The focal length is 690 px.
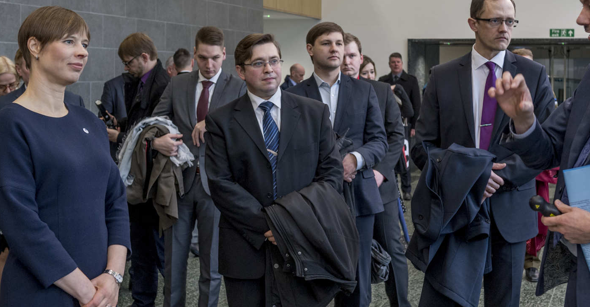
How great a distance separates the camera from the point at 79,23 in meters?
2.34

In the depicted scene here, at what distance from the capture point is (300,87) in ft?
12.5

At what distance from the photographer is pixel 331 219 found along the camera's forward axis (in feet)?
9.11

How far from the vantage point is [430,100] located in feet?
10.3

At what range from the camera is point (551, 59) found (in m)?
13.2

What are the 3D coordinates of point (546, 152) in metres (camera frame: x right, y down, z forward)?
(0.80, 0.00, 2.17)

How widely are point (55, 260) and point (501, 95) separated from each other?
4.64 feet

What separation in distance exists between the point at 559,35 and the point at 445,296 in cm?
1116

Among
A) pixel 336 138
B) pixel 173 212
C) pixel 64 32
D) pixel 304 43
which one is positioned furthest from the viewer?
pixel 304 43

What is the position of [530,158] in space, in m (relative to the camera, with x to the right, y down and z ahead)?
(0.75, 0.02, 2.18)

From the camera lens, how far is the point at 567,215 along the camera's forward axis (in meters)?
1.85

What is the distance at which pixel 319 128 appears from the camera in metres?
2.96

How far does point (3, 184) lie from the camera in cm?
208

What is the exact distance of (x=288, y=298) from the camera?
9.04 feet

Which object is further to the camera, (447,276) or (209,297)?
(209,297)

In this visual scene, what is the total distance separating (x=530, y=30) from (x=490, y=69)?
1070 cm

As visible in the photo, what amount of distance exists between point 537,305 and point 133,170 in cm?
291

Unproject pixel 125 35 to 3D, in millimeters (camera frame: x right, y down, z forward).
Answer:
(-1825, -1278, 7609)

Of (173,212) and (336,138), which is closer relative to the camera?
(336,138)

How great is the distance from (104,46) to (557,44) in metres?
9.17

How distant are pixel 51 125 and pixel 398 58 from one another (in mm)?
9705

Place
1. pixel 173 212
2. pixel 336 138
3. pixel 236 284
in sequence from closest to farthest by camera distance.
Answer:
1. pixel 236 284
2. pixel 336 138
3. pixel 173 212
